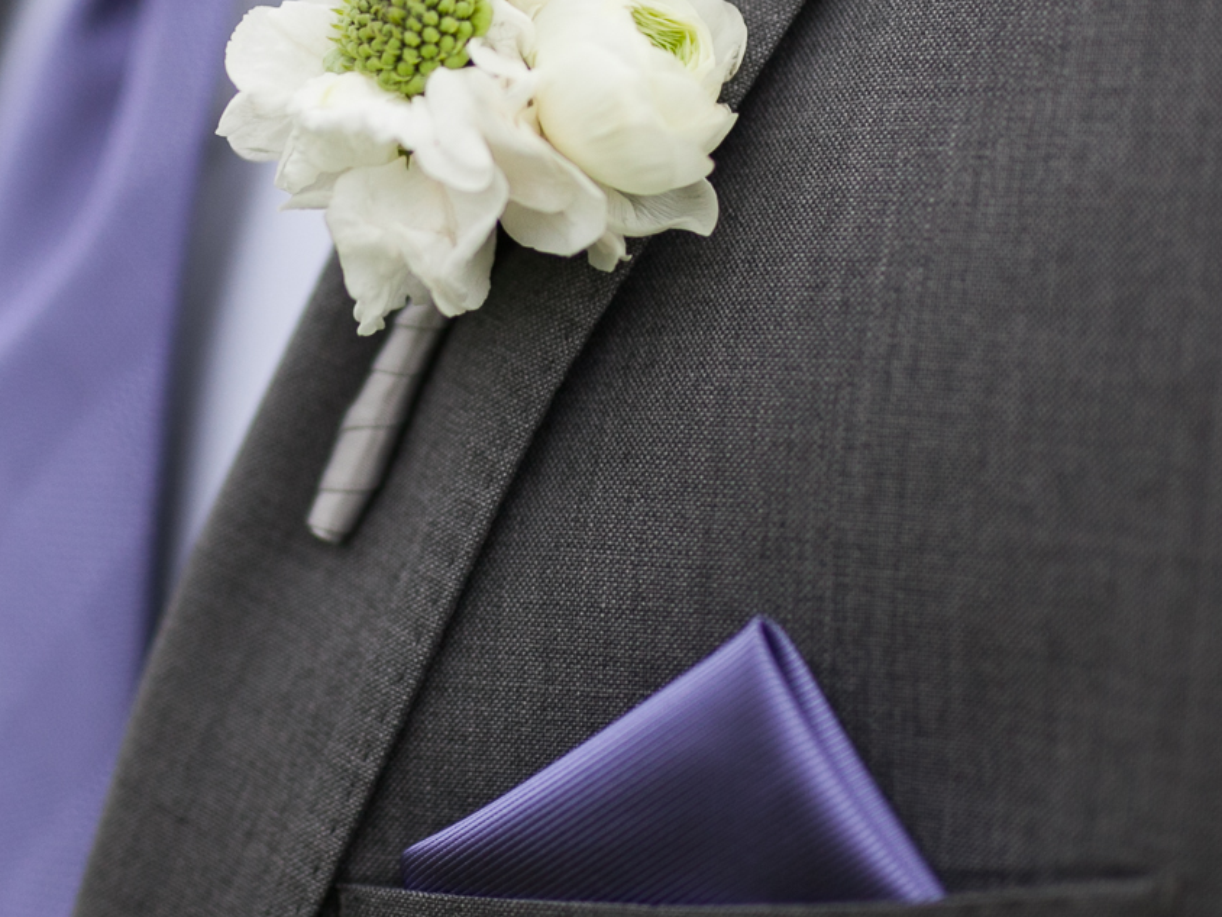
**Tell me how far into the scene the purple pocket square at (x=695, y=807) sits, measured from the camera. (Unit: cm)**
25.3 centimeters

**I need the actual distance from the purple pocket square at (x=695, y=807) to the boutonniere at (x=478, y=86), not the on-screen one. (Unit: cm)**
8.7 centimeters

